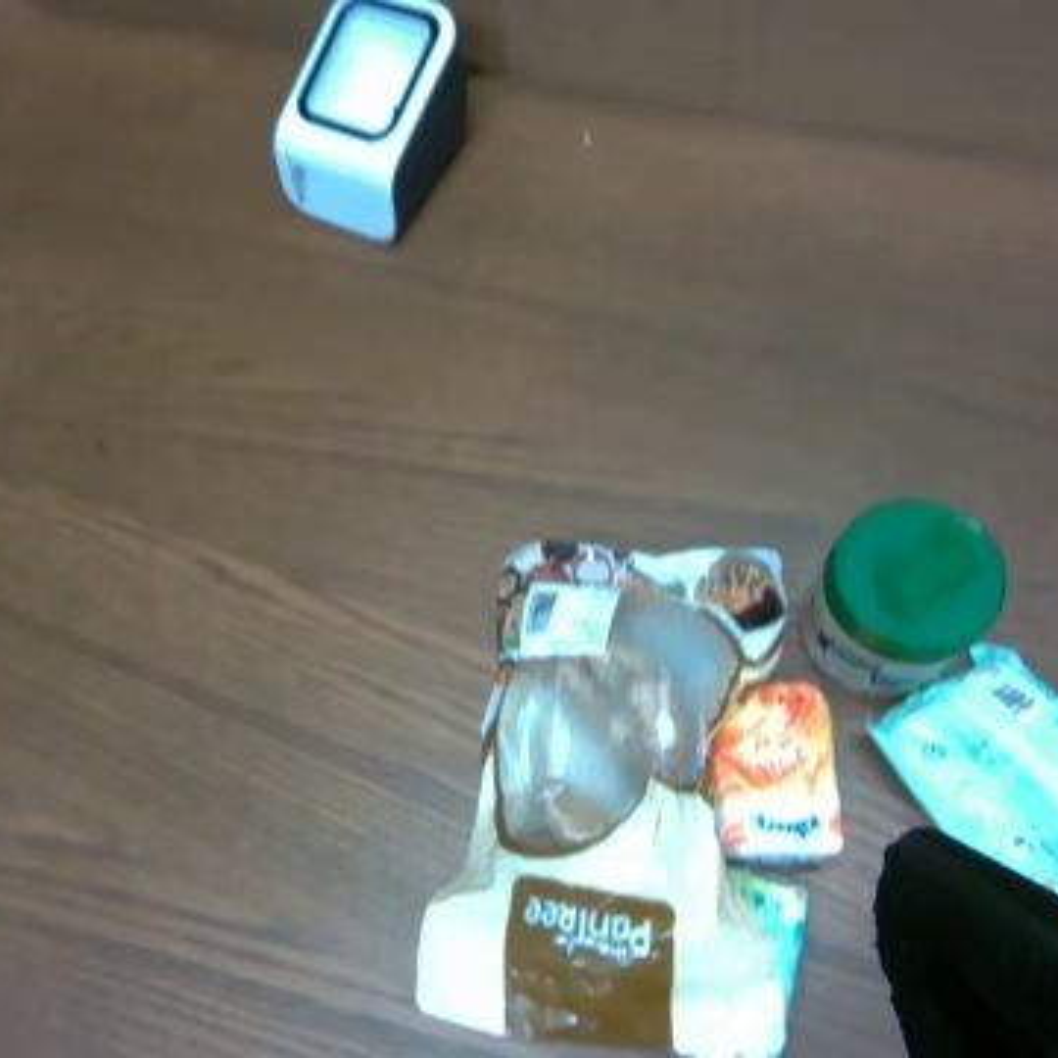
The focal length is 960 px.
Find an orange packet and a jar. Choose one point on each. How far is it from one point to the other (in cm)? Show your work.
Orange packet: pixel (774, 745), depth ≈ 41.8 cm
Jar: pixel (906, 601), depth ≈ 37.7 cm
Difference across the image ≈ 7.6 cm
Depth difference = 41.8 - 37.7 = 4.1 cm
Distance = sqrt(difference across the image^2 + depth difference^2) = sqrt(7.6^2 + 4.1^2) = 8.6 cm
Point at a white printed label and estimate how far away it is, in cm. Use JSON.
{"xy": [565, 606], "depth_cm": 45.5}
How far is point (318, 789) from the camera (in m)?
0.477
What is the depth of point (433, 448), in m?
0.543
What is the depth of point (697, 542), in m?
0.490
